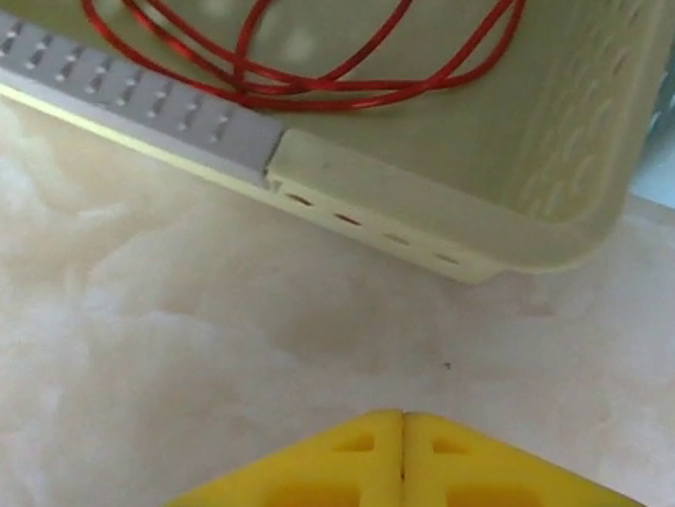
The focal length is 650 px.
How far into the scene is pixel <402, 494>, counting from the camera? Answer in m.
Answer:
0.070
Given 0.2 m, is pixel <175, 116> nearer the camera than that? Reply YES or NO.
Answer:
YES
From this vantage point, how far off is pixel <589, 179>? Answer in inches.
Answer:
5.0
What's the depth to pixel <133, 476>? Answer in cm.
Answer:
18.6
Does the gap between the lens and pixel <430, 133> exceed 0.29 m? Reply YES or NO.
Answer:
NO
